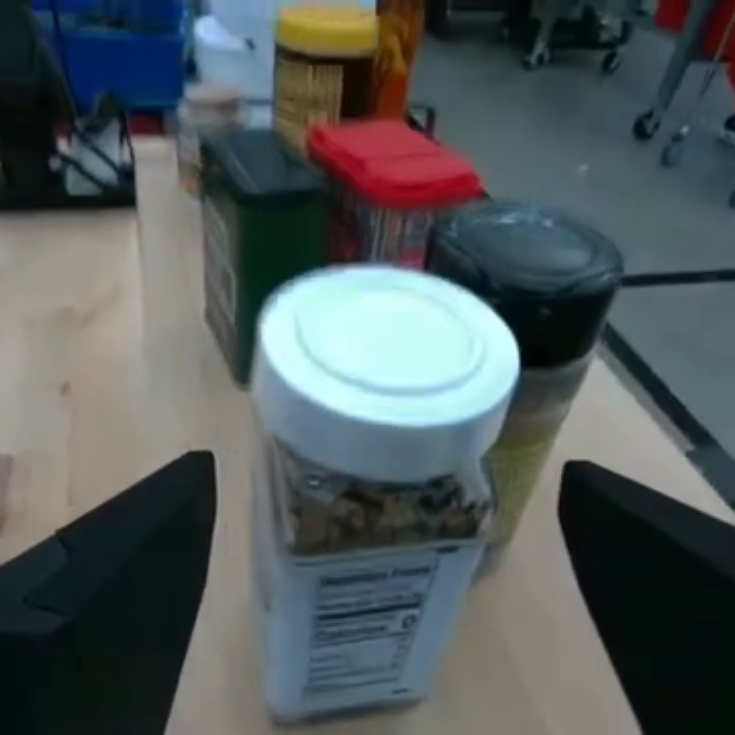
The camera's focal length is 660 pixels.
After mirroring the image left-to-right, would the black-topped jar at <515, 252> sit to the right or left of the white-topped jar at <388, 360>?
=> left
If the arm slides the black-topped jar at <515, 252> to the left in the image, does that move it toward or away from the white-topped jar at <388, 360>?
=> toward
